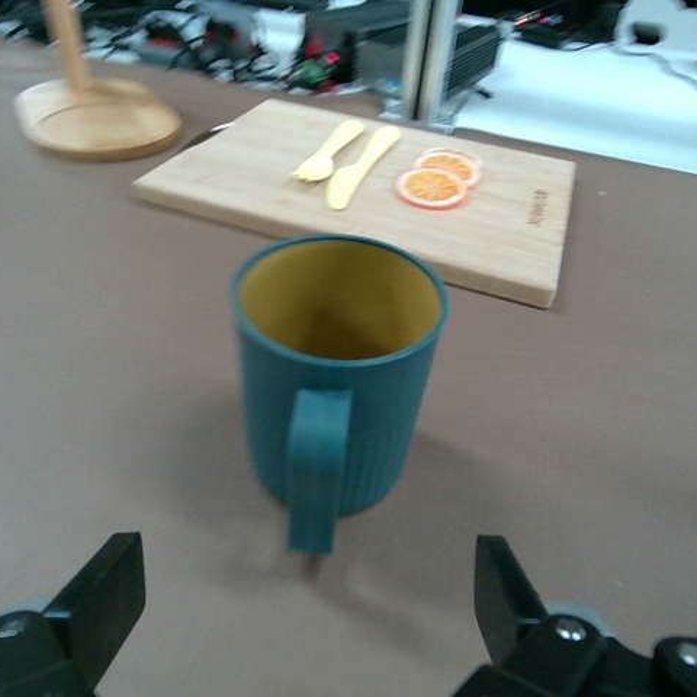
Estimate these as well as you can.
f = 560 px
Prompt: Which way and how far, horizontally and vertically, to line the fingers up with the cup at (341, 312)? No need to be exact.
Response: 9 mm to the right, then 73 mm up

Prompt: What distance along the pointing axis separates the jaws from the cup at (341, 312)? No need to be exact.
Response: Around 113 mm

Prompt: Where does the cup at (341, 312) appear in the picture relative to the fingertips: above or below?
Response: Above

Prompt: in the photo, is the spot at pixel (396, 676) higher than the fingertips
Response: No

